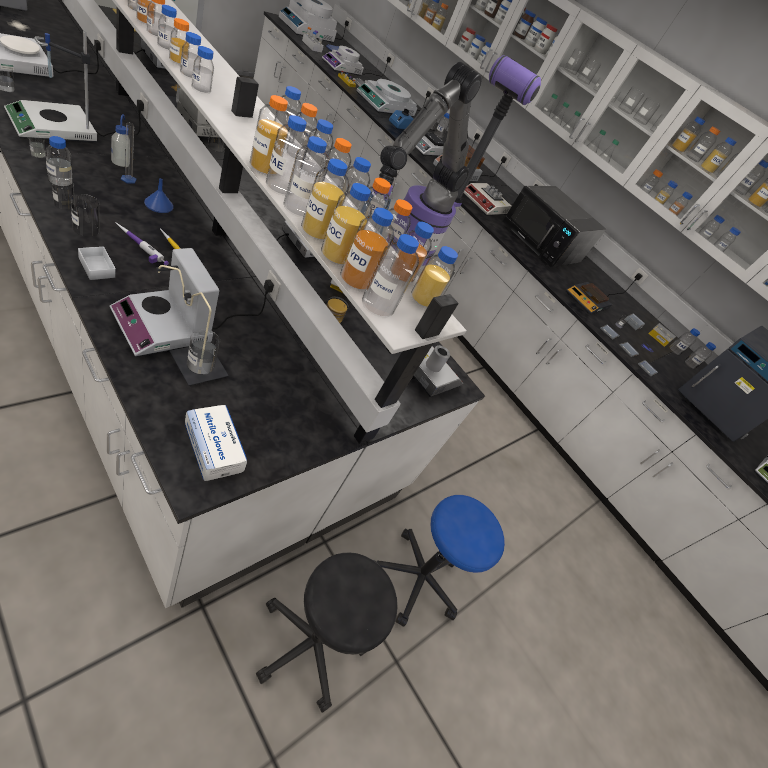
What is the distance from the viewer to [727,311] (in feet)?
10.209

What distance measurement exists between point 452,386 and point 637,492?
1.676 meters

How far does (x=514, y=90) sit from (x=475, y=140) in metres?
1.750

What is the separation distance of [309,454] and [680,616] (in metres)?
2.592

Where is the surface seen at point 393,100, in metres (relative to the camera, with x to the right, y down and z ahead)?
(0.075, -2.229, 3.975)

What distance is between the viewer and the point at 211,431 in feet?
4.933

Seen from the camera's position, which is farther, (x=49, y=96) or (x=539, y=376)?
(x=539, y=376)

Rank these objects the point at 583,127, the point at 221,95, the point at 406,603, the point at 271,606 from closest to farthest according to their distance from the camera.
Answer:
1. the point at 221,95
2. the point at 271,606
3. the point at 406,603
4. the point at 583,127

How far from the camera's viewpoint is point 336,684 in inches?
79.92

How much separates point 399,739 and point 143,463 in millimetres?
1463

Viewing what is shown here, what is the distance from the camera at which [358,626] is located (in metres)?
1.651

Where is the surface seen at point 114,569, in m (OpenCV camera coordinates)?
(-1.065, 0.733, 1.999)

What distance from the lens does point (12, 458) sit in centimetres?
212.4

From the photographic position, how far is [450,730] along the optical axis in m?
2.078

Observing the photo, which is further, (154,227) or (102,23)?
(102,23)

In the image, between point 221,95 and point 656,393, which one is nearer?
point 221,95

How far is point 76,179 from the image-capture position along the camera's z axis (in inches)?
83.23

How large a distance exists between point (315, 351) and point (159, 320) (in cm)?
53.3

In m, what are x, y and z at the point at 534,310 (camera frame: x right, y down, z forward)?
(0.971, -0.474, 3.262)

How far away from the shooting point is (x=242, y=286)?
6.791 ft

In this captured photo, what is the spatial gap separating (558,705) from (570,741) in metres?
0.137

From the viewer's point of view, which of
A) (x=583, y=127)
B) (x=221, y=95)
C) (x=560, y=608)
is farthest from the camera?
(x=583, y=127)

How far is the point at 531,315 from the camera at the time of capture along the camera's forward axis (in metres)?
3.288
